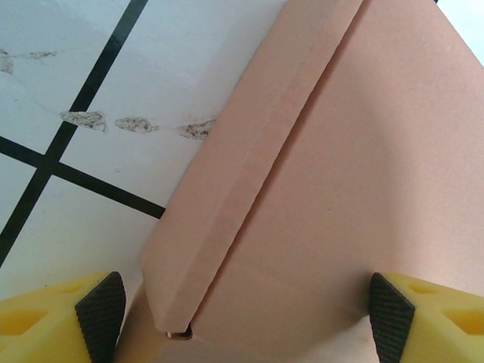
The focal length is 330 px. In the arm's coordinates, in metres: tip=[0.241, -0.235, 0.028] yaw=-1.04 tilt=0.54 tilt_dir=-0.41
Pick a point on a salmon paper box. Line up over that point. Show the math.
Salmon paper box: at (351, 161)
Where the gripper would land: (244, 287)
Error right in the image ≈ 0.020 m
Error up in the image ≈ 0.037 m
Image right, in the arm's axes = (cos(yaw), sin(yaw)) = (cos(-1.04), sin(-1.04)) = (0.506, -0.862)
Image up, in the arm's axes = (-sin(yaw), cos(yaw)) = (0.862, 0.506)
Move = error right × image right + error up × image up = 0.020 × (0.506, -0.862) + 0.037 × (0.862, 0.506) = (0.042, 0.001) m
Goal = tip + move = (0.241, -0.235) + (0.042, 0.001) = (0.283, -0.234) m
Length of the move = √(0.042² + 0.001²) = 0.042 m
Lined up already (within 0.02 m)? 0.042 ≥ 0.02, so no
